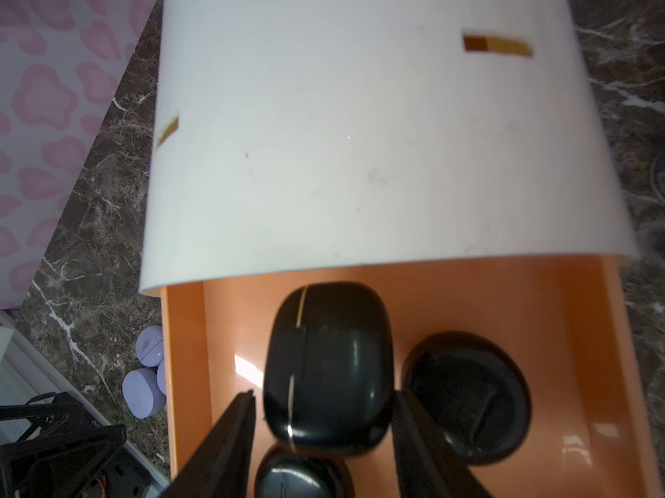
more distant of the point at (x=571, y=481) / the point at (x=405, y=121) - The point at (x=571, y=481)
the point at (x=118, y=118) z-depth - 45.6 cm
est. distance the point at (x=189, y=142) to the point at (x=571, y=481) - 19.7 cm
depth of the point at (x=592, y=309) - 10.7 cm
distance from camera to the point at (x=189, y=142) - 9.5 cm
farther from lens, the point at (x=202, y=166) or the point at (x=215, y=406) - The point at (x=215, y=406)
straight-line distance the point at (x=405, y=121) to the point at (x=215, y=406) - 16.8 cm
